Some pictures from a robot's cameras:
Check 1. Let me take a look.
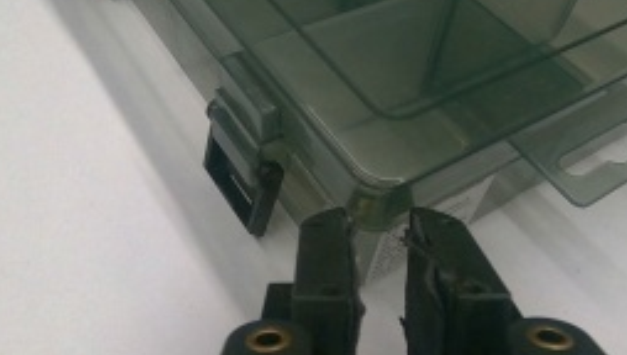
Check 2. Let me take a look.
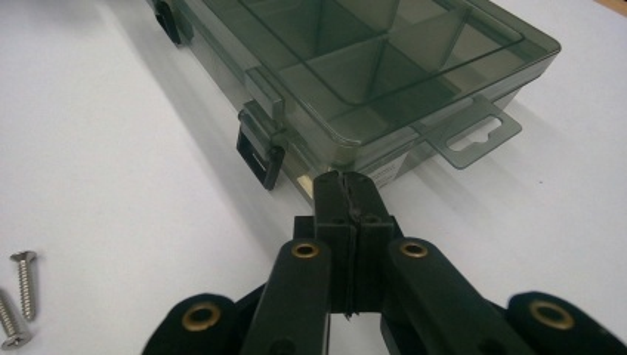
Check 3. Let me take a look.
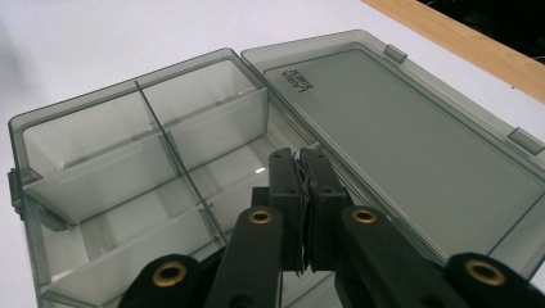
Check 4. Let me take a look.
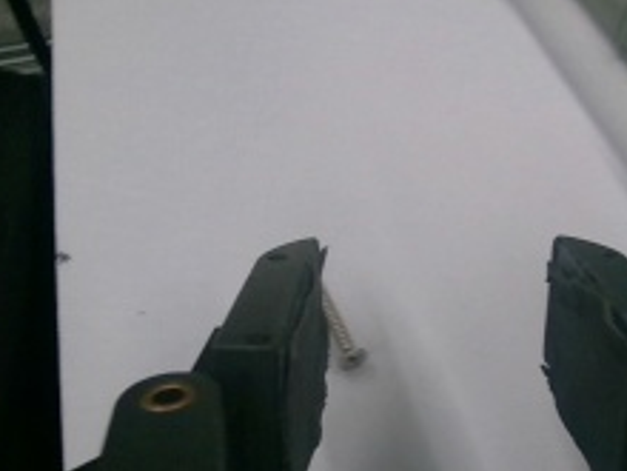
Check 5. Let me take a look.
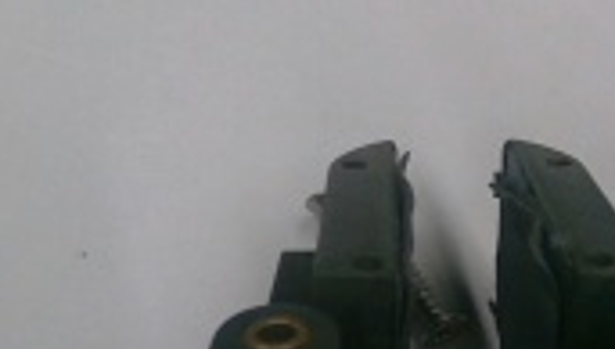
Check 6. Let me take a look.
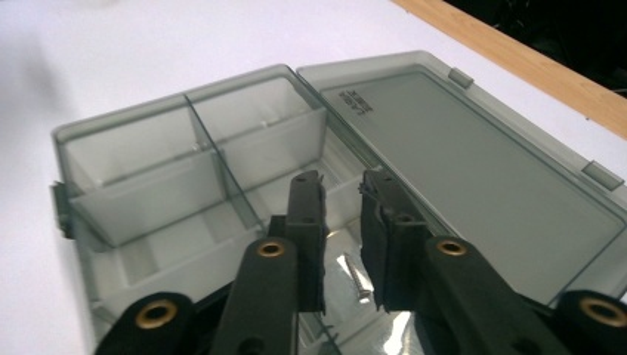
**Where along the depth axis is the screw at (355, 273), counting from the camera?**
About 16.4cm.

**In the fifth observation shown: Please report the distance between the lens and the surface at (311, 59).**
About 13.6cm.

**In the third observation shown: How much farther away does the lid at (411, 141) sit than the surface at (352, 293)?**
About 13.1cm.

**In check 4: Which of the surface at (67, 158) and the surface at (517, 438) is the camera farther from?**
The surface at (67, 158).

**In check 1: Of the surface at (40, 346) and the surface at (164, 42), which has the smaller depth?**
The surface at (40, 346).

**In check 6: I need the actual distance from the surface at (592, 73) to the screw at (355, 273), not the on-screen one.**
About 170.5cm.

